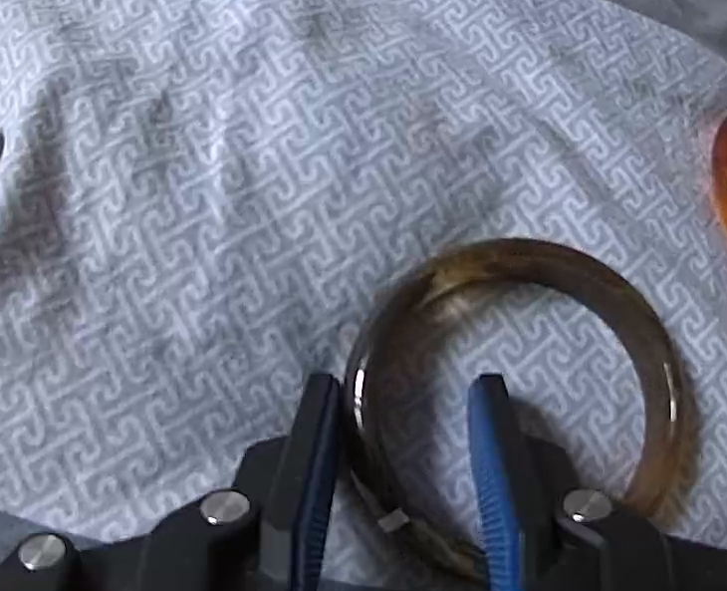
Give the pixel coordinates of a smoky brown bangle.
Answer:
[514, 249]

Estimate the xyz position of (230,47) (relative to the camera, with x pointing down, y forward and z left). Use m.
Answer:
(-0.061, 0.142, 0.034)

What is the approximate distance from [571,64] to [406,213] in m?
0.081

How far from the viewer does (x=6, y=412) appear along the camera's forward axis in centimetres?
10.6

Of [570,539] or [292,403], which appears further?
[292,403]

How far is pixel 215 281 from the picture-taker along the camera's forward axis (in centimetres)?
12.3

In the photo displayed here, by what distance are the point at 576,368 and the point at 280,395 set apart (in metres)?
0.065

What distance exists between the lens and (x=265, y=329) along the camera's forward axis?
0.122 metres

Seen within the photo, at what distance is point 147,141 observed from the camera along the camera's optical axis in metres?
0.130

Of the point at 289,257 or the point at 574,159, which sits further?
the point at 574,159

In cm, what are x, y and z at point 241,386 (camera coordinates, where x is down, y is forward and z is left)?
(1.8, 11.7, 2.4)

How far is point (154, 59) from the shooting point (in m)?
0.139

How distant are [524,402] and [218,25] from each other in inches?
4.65

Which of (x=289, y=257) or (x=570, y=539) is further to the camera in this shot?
(x=289, y=257)

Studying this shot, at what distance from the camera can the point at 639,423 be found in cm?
12.8

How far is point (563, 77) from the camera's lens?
165mm

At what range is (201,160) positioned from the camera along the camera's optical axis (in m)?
0.131

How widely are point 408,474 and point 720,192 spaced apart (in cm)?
12.7
